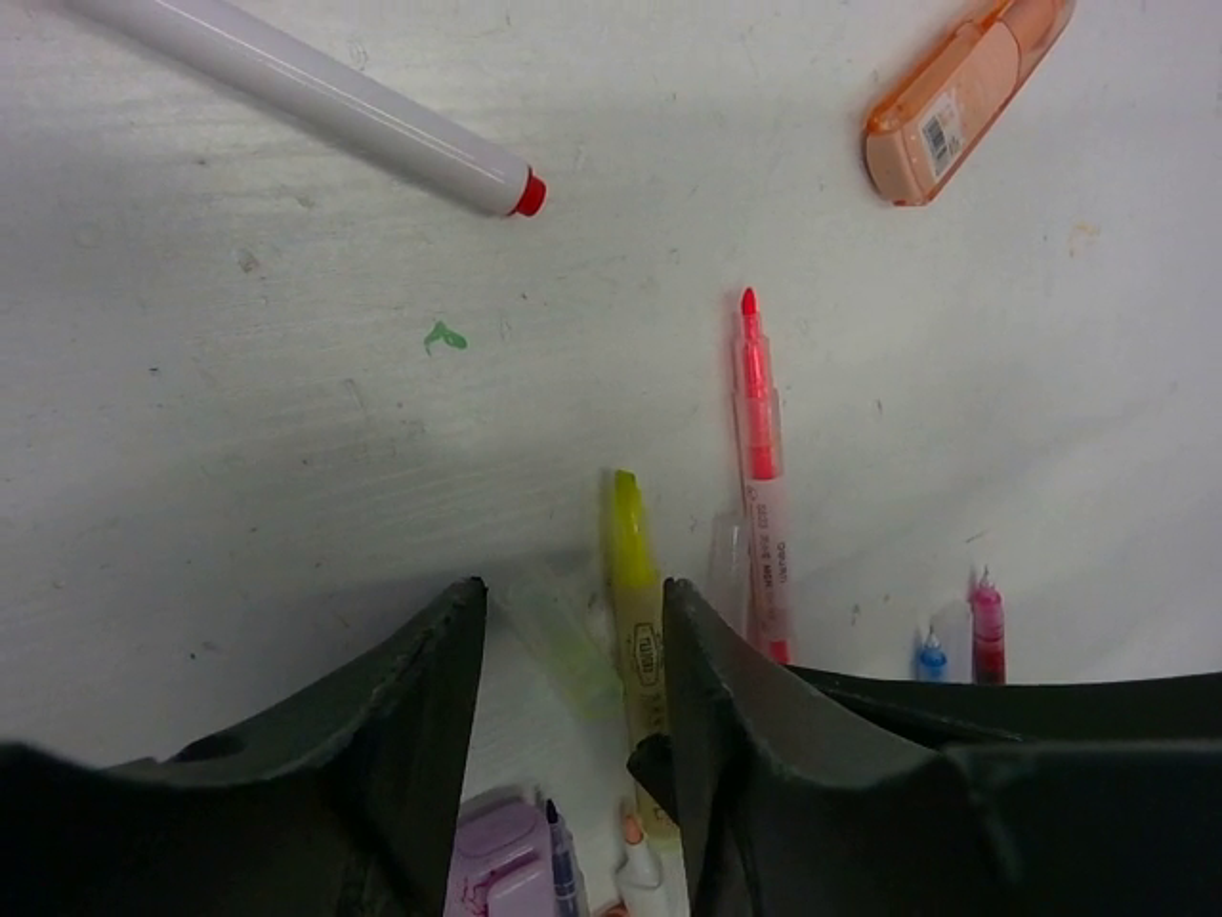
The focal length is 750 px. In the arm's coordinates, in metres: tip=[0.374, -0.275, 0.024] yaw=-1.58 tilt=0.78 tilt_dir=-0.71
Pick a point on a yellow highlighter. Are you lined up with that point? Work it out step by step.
Yellow highlighter: at (631, 558)
Where the gripper would land if it went straight down: (548, 562)
Gap right in the image ≈ 0.018 m
Gap up in the image ≈ -0.002 m
Image right, in the arm's axes = (cos(yaw), sin(yaw)) = (cos(-1.58), sin(-1.58)) = (-0.009, -1.000)
Image up, in the arm's axes = (-sin(yaw), cos(yaw)) = (1.000, -0.009)
Move = gap right · image right + gap up · image up = 0.018 · (-0.009, -1.000) + (-0.002) · (1.000, -0.009) = (-0.002, -0.018) m
Target = tip + move = (0.374, -0.275) + (-0.002, -0.018) = (0.372, -0.293) m
Length of the move = √((-0.002)² + (-0.018)²) = 0.018 m
Lined up (within 0.02 m)? 0.018 < 0.02, so yes
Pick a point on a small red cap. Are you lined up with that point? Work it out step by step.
Small red cap: at (531, 199)
Where the gripper would land if it went straight down: (548, 562)
Gap right in the image ≈ -0.006 m
Gap up in the image ≈ 0.073 m
Image right, in the arm's axes = (cos(yaw), sin(yaw)) = (cos(-1.58), sin(-1.58)) = (-0.009, -1.000)
Image up, in the arm's axes = (-sin(yaw), cos(yaw)) = (1.000, -0.009)
Move = gap right · image right + gap up · image up = -0.006 · (-0.009, -1.000) + 0.073 · (1.000, -0.009) = (0.073, 0.005) m
Target = tip + move = (0.374, -0.275) + (0.073, 0.005) = (0.447, -0.270) m
Length of the move = √(0.073² + 0.005²) = 0.073 m
Lined up (within 0.02 m)? 0.073 ≥ 0.02, so no
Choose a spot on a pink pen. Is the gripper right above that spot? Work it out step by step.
Pink pen: at (757, 402)
Where the gripper would land if it went straight down: (548, 562)
Gap right in the image ≈ 0.053 m
Gap up in the image ≈ 0.030 m
Image right, in the arm's axes = (cos(yaw), sin(yaw)) = (cos(-1.58), sin(-1.58)) = (-0.009, -1.000)
Image up, in the arm's axes = (-sin(yaw), cos(yaw)) = (1.000, -0.009)
Move = gap right · image right + gap up · image up = 0.053 · (-0.009, -1.000) + 0.030 · (1.000, -0.009) = (0.030, -0.053) m
Target = tip + move = (0.374, -0.275) + (0.030, -0.053) = (0.404, -0.328) m
Length of the move = √(0.030² + (-0.053)²) = 0.061 m
Lined up (within 0.02 m)? 0.061 ≥ 0.02, so no
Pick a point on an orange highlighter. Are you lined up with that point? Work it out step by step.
Orange highlighter: at (944, 106)
Where the gripper would land if it went straight down: (548, 562)
Gap right in the image ≈ 0.100 m
Gap up in the image ≈ 0.099 m
Image right, in the arm's axes = (cos(yaw), sin(yaw)) = (cos(-1.58), sin(-1.58)) = (-0.009, -1.000)
Image up, in the arm's axes = (-sin(yaw), cos(yaw)) = (1.000, -0.009)
Move = gap right · image right + gap up · image up = 0.100 · (-0.009, -1.000) + 0.099 · (1.000, -0.009) = (0.098, -0.101) m
Target = tip + move = (0.374, -0.275) + (0.098, -0.101) = (0.472, -0.376) m
Length of the move = √(0.098² + (-0.101)²) = 0.141 m
Lined up (within 0.02 m)? 0.141 ≥ 0.02, so no
